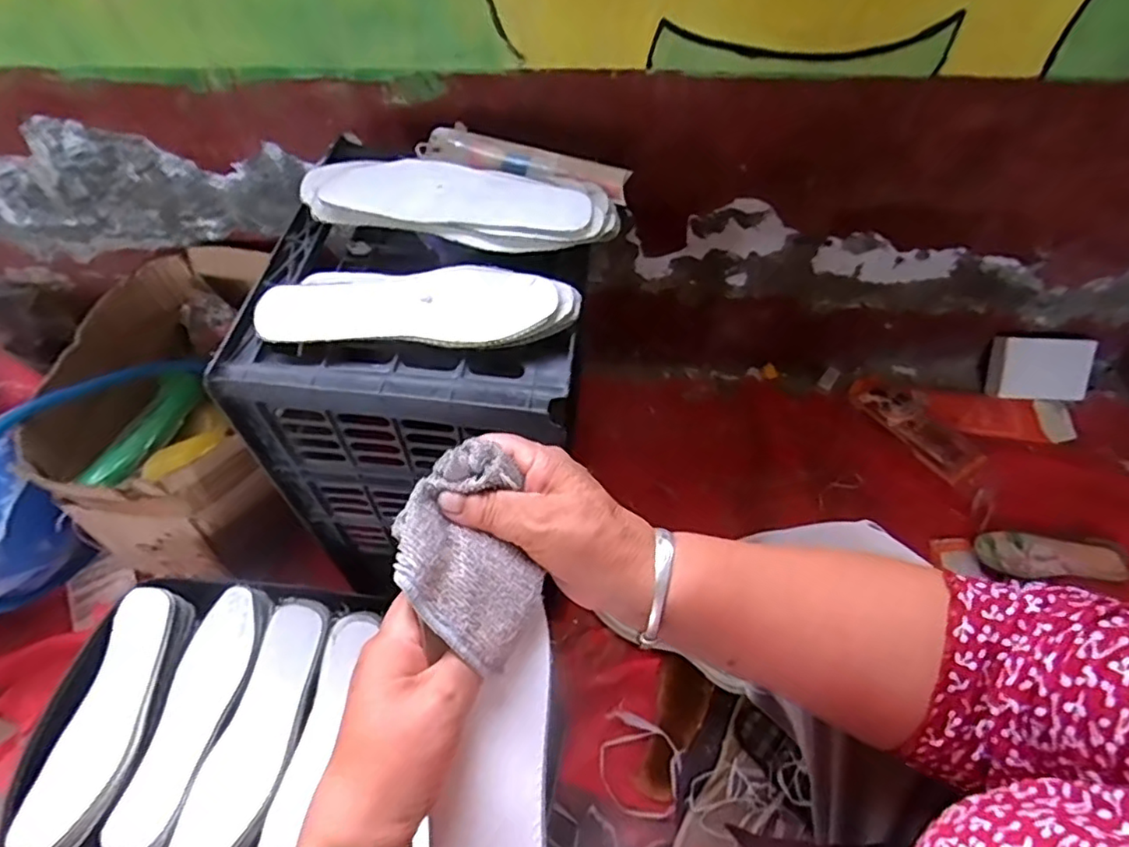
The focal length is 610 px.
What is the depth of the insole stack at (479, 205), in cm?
53.9
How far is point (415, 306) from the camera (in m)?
0.49
